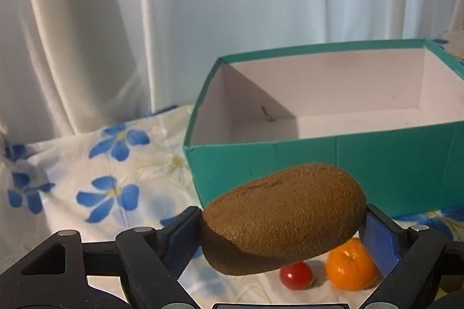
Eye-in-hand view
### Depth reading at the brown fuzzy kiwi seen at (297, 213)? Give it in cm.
12

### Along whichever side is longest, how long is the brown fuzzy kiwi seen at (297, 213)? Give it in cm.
7

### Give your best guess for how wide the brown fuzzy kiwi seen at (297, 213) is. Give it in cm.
4

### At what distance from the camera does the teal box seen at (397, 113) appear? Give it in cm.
47

